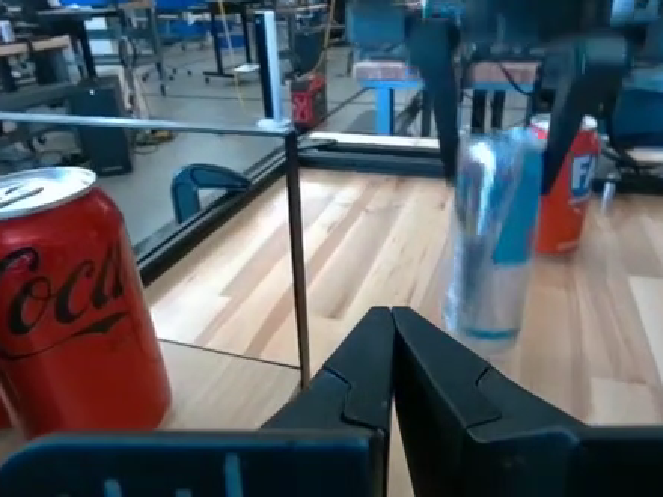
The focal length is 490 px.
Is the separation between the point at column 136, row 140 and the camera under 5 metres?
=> Yes.
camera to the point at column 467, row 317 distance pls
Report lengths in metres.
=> Approximately 0.33 metres.
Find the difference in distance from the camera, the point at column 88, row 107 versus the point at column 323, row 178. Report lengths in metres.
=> I'd say 2.54 metres.
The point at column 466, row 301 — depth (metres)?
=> I'd estimate 0.32 metres.
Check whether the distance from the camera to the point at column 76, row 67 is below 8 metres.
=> Yes.
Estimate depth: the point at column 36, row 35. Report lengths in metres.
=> Looks like 3.30 metres.
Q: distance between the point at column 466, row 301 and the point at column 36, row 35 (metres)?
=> My estimate is 3.91 metres.
